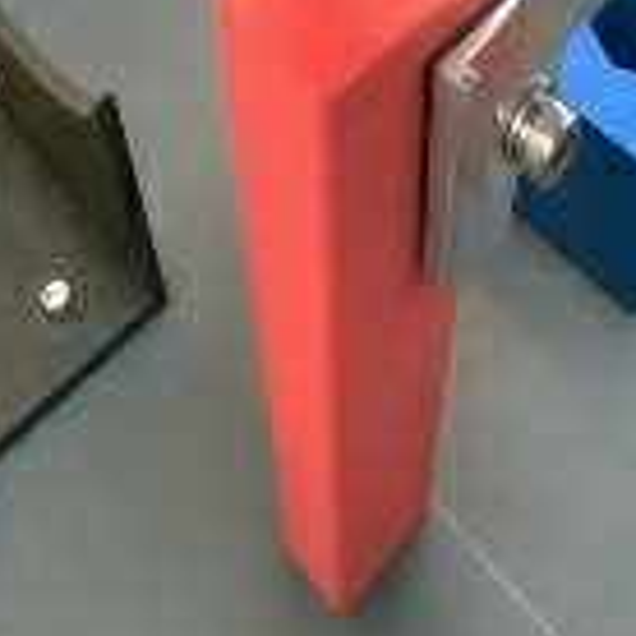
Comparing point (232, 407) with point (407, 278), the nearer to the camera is point (407, 278).
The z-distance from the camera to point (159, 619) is 0.220 m.
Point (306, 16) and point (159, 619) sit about 0.157 m from each other.
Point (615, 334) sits 0.257 m from the camera.
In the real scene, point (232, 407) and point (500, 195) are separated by 0.141 m, point to point.
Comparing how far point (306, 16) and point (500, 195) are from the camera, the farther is point (500, 195).
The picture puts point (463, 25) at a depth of 0.117 m.
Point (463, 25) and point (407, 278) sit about 0.042 m from each other.
